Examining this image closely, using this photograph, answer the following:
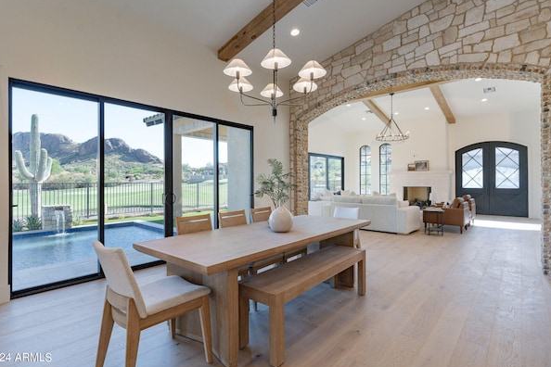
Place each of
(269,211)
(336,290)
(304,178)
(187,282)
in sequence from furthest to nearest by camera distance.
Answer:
(304,178)
(269,211)
(336,290)
(187,282)

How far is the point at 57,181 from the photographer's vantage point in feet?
11.3

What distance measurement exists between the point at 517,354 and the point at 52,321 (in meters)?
3.77

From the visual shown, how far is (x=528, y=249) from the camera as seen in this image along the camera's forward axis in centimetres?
480

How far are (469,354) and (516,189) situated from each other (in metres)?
9.11

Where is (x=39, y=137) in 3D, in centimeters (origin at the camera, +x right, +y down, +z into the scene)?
(-272, -53, 330)

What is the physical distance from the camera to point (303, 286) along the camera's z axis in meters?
2.21

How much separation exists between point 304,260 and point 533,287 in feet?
9.11

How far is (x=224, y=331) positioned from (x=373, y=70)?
4987 millimetres

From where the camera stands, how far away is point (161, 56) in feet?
13.6

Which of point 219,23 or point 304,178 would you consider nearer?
point 219,23

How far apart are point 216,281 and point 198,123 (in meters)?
3.41

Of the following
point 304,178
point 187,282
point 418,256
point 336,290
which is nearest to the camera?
point 187,282

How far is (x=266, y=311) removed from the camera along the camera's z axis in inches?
109

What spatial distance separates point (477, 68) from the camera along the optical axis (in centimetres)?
416

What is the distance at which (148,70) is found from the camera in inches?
159

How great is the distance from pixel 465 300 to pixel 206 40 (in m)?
5.03

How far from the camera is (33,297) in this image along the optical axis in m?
3.13

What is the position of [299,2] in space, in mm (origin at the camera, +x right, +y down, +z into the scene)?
(329, -2506, 3836)

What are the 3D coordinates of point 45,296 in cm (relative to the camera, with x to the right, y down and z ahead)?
(-249, 122, 316)

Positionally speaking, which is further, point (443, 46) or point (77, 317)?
point (443, 46)

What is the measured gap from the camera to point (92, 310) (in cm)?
281

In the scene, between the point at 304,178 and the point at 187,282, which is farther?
the point at 304,178
